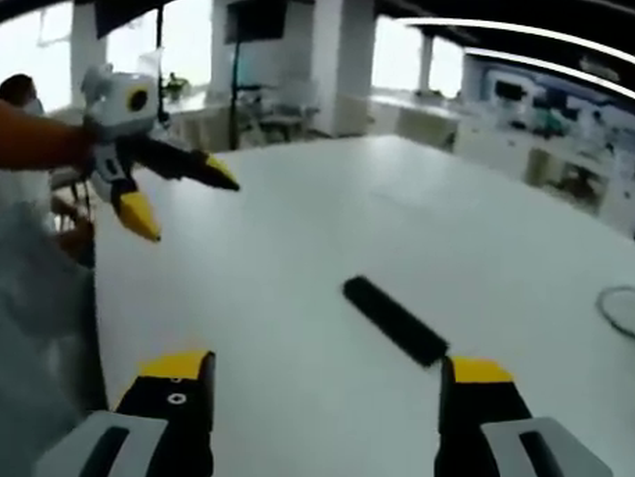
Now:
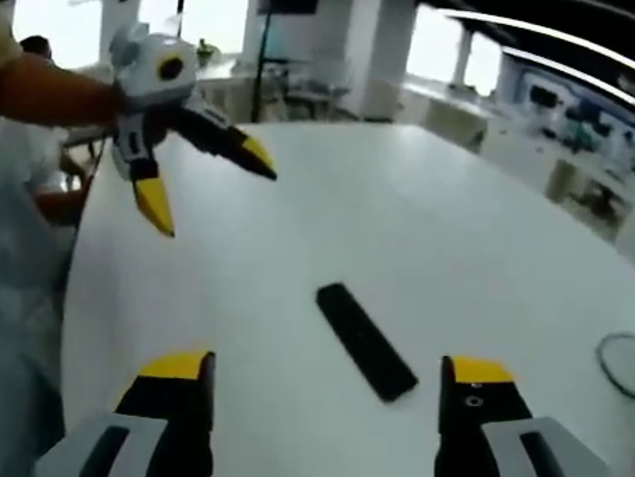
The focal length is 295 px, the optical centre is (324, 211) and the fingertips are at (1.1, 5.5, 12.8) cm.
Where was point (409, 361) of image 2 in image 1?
[436, 332]
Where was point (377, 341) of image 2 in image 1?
[405, 318]
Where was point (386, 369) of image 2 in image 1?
[420, 340]
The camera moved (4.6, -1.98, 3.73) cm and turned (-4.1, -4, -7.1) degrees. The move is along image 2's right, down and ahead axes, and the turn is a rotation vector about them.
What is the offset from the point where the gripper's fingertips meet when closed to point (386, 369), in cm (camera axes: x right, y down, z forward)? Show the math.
Match in image 1: (420, 340)
Lens distortion: large, but it has little effect on this depth
Without the rotation = (420, 340) rotated by (4.1, 4, 7.1) degrees = (425, 330)
Parallax in x = 425 - 386 = 39 px
Pixels from centre = 425 - 324 = 101 px
Depth = (focal length * move right - pixels from centre * move ahead) / parallax = (295 * 4.6 - 101 * 3.73) / 39 = (1357 - 376.73) / 39 = 980.27 / 39 = 25.1 cm
Right of the camera ≈ 6.0 cm
Down from the camera ≈ 15.2 cm
From the fingertips = (right, down, depth) - fingertips = (6.0, 15.2, 25.1) - (1.1, 5.5, 12.8) = (4.9, 9.7, 12.3) cm
Would the fingertips close on that exact spot? no
